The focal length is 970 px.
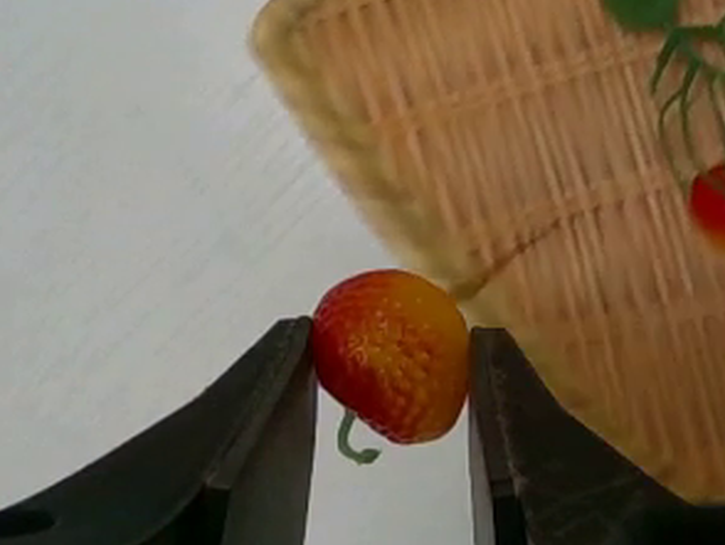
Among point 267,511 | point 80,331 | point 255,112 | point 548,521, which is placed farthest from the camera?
point 80,331

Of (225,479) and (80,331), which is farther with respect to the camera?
(80,331)

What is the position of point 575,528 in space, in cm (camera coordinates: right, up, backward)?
(1.6, -1.9, -7.2)

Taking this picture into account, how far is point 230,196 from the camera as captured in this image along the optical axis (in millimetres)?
325

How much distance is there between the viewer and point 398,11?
0.898 ft

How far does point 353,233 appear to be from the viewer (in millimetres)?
316

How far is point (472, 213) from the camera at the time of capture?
28.2cm

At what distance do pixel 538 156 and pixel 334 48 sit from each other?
6.7 cm

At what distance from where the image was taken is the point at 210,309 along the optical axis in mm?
336

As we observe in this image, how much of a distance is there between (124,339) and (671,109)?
7.92 inches

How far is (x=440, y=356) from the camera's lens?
0.14 metres

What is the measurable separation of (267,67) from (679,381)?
0.476 ft

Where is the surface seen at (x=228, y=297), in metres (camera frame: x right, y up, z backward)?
(-0.045, -0.008, -0.333)

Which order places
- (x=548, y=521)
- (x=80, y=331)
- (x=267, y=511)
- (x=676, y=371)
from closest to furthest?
(x=548, y=521) → (x=267, y=511) → (x=676, y=371) → (x=80, y=331)

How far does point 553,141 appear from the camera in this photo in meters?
0.28

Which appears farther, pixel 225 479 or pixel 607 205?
pixel 607 205

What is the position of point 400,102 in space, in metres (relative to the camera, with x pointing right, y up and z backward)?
(0.011, 0.049, -0.280)

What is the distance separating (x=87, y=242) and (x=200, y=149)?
56mm

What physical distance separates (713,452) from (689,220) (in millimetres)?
65

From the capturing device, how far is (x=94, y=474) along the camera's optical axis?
0.09 m

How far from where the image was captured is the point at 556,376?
271mm

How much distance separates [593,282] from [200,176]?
5.30 inches

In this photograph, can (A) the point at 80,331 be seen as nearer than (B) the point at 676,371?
No
